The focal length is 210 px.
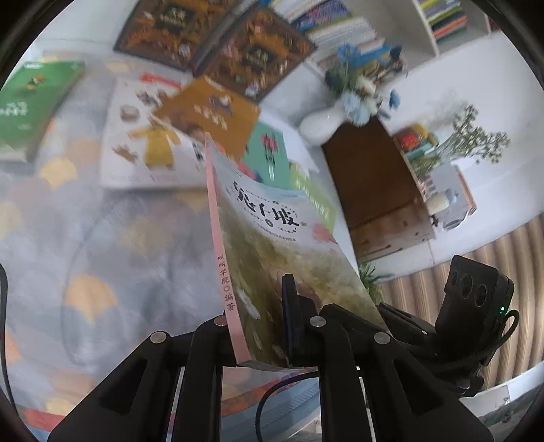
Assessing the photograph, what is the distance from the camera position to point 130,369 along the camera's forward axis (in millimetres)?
47

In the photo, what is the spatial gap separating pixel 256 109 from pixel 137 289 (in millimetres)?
420

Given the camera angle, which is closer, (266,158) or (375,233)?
(266,158)

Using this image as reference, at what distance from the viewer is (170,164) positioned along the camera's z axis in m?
0.242

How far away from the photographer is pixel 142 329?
16.3 cm

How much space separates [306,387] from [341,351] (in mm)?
300

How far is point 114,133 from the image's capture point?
0.645 ft

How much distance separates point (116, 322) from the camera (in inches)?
5.75

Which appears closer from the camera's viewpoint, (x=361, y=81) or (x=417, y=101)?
(x=361, y=81)

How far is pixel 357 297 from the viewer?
15.8cm

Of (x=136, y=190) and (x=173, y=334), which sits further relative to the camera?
(x=136, y=190)

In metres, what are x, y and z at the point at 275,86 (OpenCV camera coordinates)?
(0.016, -0.359, 0.447)

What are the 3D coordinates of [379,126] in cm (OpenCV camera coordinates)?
(33.4, -30.6, 51.8)

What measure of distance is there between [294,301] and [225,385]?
19.3cm

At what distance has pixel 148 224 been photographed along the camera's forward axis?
0.209 metres

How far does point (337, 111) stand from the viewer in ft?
1.605

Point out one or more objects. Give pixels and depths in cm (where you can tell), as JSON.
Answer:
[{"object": "white picture book", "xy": [143, 146], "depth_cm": 22.0}, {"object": "grey spotted mat", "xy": [85, 238]}]
